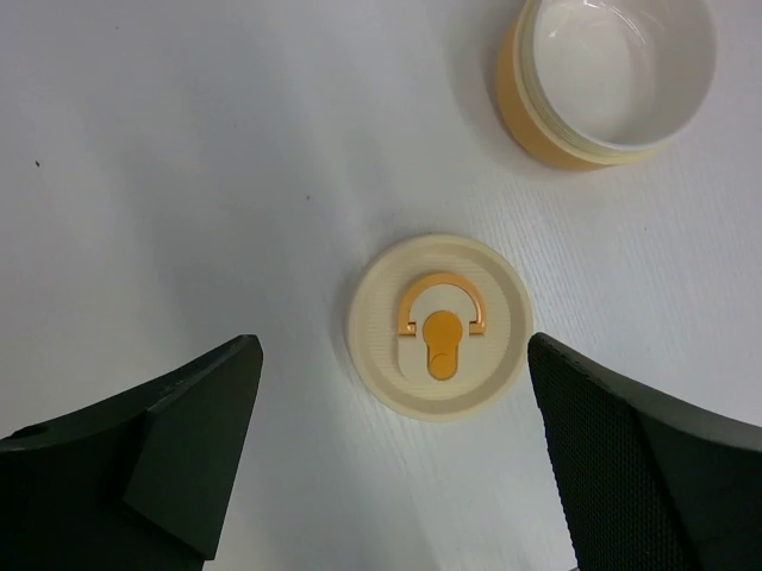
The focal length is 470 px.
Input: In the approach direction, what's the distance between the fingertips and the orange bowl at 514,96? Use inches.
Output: Approx. 6.7 in.
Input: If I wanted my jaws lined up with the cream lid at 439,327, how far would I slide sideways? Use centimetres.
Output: Right: 3.0 cm.
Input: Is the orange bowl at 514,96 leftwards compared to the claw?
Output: No.
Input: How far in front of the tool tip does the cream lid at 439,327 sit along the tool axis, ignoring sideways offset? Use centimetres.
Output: Approx. 8.0 cm.
